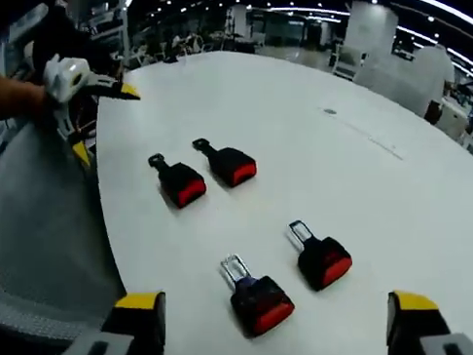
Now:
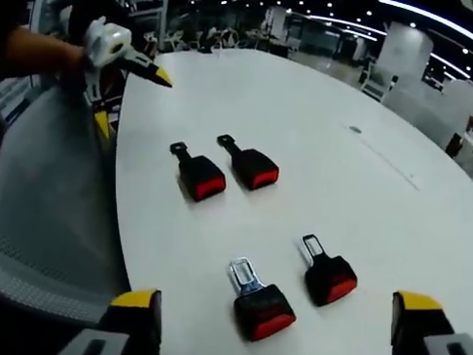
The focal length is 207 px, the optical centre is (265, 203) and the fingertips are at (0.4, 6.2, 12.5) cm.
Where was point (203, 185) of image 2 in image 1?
[185, 191]
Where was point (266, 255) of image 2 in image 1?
[256, 247]
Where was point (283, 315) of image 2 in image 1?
[281, 305]
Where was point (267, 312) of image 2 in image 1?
[265, 304]
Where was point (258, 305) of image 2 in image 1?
[255, 299]
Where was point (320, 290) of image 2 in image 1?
[315, 274]
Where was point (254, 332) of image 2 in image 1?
[255, 326]
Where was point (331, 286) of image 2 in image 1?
[325, 268]
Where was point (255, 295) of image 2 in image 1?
[250, 289]
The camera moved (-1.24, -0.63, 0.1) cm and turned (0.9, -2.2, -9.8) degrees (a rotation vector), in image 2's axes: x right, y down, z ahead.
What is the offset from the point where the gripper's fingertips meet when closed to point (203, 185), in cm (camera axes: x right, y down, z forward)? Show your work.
In image 1: (185, 191)
Lens distortion: small
Corrected for the turn = (185, 191) rotated by (-0.9, 2.2, 9.8) degrees = (197, 182)
Parallax in x = 197 − 203 = -6 px, too small to triangulate
Estimated depth ≈ 26.0 cm
Right of the camera ≈ -8.0 cm
Down from the camera ≈ -2.3 cm
From the fingertips = (right, down, depth) − fingertips = (-8.0, -2.3, 26.0) − (0.4, 6.2, 12.5) = (-8.4, -8.5, 13.5) cm
Is that point where the fingertips would close? no
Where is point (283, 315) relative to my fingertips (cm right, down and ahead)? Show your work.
In image 1: (281, 305)
Lens distortion: too large to triangulate
Estimated depth ≈ 17.2 cm
Right of the camera ≈ 1.7 cm
Down from the camera ≈ 10.4 cm
From the fingertips = (right, down, depth) − fingertips = (1.7, 10.4, 17.2) − (0.4, 6.2, 12.5) = (1.3, 4.2, 4.7) cm
Is that point where the fingertips would close? no
